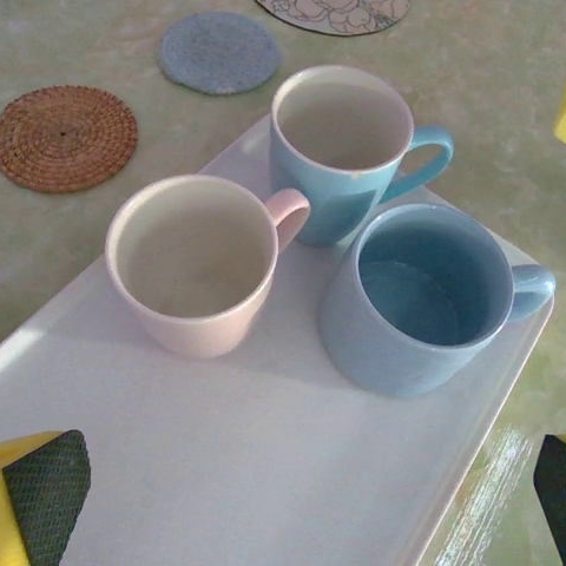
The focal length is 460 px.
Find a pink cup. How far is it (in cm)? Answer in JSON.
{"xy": [192, 262], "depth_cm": 29.8}
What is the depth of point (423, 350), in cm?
23.4
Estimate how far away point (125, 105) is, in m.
0.382
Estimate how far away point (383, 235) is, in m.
0.287
